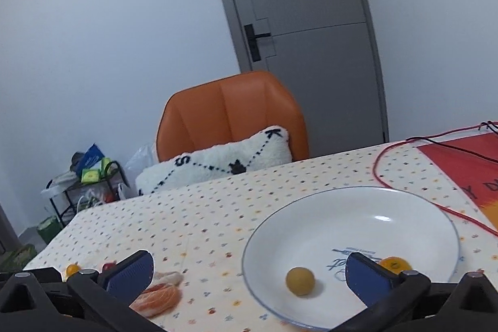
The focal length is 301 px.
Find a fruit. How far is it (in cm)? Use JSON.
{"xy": [300, 280], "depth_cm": 25.4}
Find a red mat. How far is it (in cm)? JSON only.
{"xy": [481, 166], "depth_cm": 36.9}
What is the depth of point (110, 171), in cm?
193.3
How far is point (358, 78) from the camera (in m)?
1.75
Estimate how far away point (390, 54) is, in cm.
149.9
